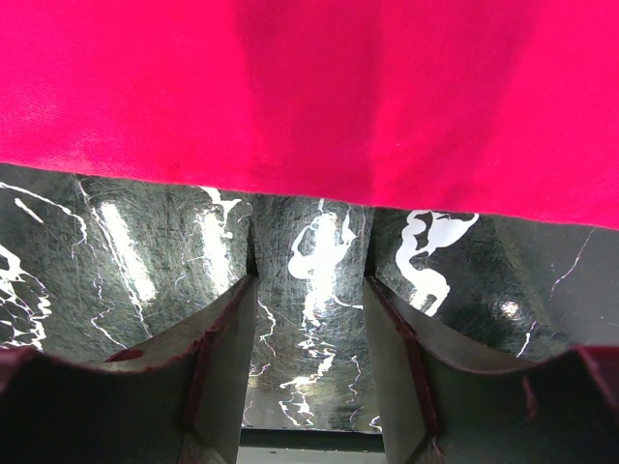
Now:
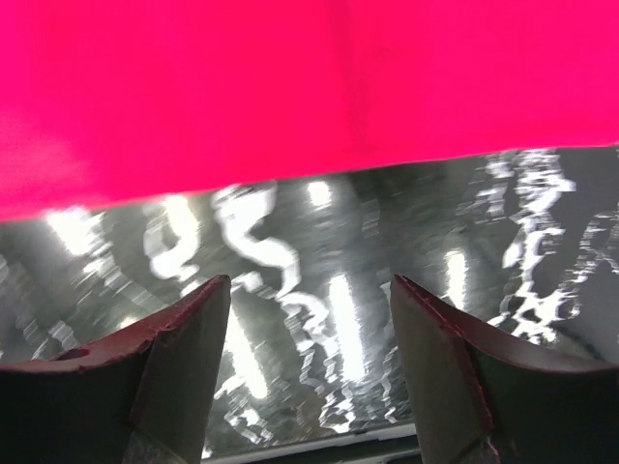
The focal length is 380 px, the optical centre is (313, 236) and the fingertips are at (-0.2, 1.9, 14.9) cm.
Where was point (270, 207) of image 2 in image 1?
[453, 240]
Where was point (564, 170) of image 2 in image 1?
out of view
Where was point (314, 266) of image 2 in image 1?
[465, 303]
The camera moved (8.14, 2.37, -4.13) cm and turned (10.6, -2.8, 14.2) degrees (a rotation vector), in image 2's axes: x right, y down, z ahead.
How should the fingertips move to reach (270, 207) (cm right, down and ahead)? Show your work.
In image 1: (453, 240)
Lens distortion: small
Corrected for the turn = (453, 240) rotated by (-10.6, 2.8, -14.2) degrees = (481, 273)
Disparity in x = 481 - 270 = 211 px
Pixels from centre = 481 - 313 = 168 px
Depth = (focal length × move right - pixels from centre × move ahead) / disparity = (380 × 8.14 - 168 × (-4.13)) / 211 = (3093.2 - (-693.84)) / 211 = 3787.04 / 211 = 17.9 cm
Right of the camera = (x - centre x) × depth / focal length = (270 - 313) × 17.9 / 380 = -2.0 cm
Down from the camera = (y - centre y) × depth / focal length = (207 - 236) × 17.9 / 380 = -1.4 cm
Offset = (right, down, depth) - fingertips = (-2.0, -1.4, 17.9) - (-0.2, 1.9, 14.9) = (-1.8, -3.3, 3.0) cm
If I closed now, would that point be between the fingertips? no
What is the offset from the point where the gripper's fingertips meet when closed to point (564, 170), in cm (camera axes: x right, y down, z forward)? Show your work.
In image 1: out of view, so can't triangulate
Estimated depth ≈ 17.4 cm
Right of the camera = (x - centre x) × depth / focal length = (564 - 313) × 17.4 / 380 = 11.5 cm
Down from the camera = (y - centre y) × depth / focal length = (170 - 236) × 17.4 / 380 = -3.0 cm
Offset = (right, down, depth) - fingertips = (11.5, -3.0, 17.4) - (-0.2, 1.9, 14.9) = (11.7, -4.9, 2.5) cm
If I closed now, would that point be between the fingertips? no
